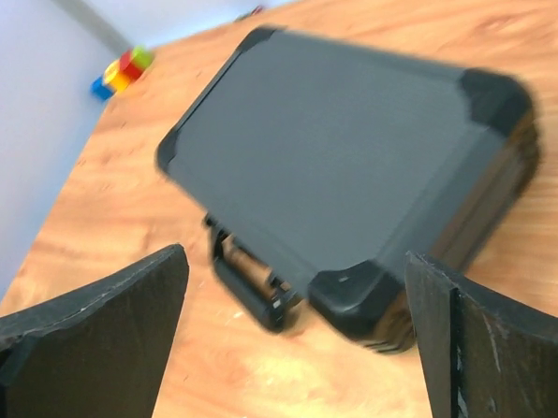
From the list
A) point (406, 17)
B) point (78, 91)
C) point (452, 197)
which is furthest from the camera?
point (78, 91)

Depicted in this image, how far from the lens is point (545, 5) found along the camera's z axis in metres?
0.375

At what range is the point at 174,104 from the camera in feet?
2.285

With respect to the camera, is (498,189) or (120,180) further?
(120,180)

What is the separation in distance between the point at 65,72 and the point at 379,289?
0.819 meters

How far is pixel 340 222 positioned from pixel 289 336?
0.148 m

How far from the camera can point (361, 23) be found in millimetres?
519

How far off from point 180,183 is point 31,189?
20.28 inches

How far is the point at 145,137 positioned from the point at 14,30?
12.80 inches

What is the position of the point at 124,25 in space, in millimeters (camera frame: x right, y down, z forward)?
(-318, -382, 856)

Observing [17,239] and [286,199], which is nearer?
[286,199]

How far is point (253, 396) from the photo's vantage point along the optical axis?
36.4cm

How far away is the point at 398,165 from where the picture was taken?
27.1 cm

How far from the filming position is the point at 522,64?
0.360 meters

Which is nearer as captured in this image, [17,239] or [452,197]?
[452,197]

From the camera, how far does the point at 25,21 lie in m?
0.767

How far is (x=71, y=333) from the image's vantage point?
8.2 cm

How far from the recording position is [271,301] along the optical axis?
36.5cm

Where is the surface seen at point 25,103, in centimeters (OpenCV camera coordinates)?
(-46.2, -19.4, 76.8)

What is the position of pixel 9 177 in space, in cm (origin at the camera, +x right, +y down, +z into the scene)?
(-47.7, -5.7, 74.9)

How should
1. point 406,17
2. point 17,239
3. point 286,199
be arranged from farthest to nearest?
point 17,239
point 406,17
point 286,199

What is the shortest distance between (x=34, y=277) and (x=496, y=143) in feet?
2.344

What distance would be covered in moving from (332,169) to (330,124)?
0.148 feet
